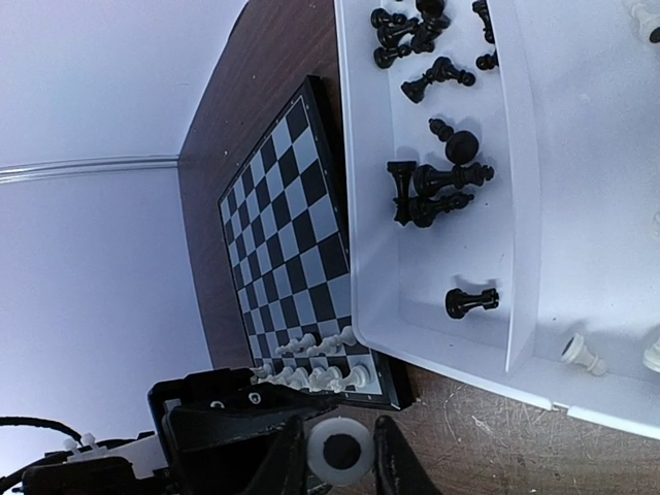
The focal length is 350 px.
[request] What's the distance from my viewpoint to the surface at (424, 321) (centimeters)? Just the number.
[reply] 22.0
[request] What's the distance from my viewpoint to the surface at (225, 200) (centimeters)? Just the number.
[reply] 47.3
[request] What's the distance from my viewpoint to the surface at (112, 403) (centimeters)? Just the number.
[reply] 61.8
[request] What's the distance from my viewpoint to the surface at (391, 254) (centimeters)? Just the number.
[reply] 23.2
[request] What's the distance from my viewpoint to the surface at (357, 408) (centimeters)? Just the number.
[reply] 29.9
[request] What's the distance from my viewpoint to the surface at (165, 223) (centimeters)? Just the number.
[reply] 80.6
